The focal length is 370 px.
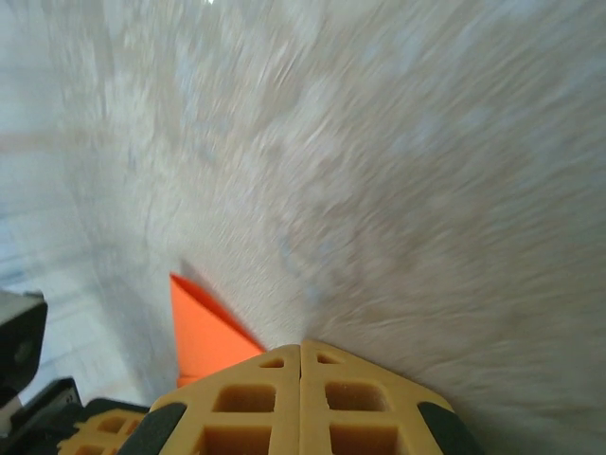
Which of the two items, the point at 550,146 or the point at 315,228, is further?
the point at 315,228

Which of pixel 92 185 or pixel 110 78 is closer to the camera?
pixel 110 78

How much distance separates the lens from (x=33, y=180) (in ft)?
1.012

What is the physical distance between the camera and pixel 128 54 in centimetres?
12.1

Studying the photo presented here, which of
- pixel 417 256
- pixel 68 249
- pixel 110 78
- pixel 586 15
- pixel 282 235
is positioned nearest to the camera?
pixel 586 15

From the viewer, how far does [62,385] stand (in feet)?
0.679

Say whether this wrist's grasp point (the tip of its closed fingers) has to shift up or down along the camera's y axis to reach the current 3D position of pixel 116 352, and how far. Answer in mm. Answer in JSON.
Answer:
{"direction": "down", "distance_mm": 53}

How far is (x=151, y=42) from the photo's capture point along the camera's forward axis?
0.356 ft

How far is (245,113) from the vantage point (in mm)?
86

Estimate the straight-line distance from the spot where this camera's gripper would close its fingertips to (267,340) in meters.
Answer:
0.017

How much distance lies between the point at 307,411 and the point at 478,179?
0.148 feet

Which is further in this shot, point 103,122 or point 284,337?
point 103,122

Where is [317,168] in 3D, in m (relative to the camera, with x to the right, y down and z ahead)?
(0.003, -0.011, 0.075)

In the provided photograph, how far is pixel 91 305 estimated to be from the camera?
27.6 cm

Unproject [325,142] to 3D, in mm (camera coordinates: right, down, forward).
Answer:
(5, -16, 71)

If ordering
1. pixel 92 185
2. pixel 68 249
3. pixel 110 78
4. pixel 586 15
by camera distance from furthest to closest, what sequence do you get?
1. pixel 68 249
2. pixel 92 185
3. pixel 110 78
4. pixel 586 15

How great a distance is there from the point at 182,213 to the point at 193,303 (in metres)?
0.031

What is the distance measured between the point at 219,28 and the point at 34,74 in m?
0.191

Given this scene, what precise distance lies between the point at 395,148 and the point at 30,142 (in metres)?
0.309

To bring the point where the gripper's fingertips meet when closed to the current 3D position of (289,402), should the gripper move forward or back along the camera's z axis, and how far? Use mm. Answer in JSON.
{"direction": "back", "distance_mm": 30}

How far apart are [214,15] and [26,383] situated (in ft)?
0.588

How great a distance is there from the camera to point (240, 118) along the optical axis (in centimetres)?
8.8

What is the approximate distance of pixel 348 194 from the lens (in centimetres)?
7.1

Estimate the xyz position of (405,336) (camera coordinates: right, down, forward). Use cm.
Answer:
(2.0, 2.1, 7.0)

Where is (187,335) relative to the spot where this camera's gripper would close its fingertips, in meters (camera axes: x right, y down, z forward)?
(-0.044, 0.008, 0.050)

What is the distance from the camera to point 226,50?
85 millimetres

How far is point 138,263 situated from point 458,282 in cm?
14.9
